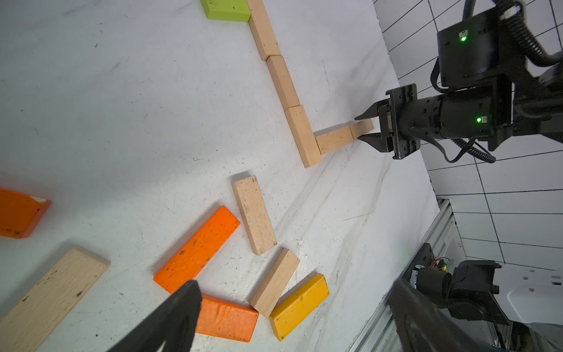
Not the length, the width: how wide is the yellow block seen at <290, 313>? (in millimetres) 34 millimetres
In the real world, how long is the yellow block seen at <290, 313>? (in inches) 3.6 inches
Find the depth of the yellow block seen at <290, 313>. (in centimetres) 25.1 centimetres
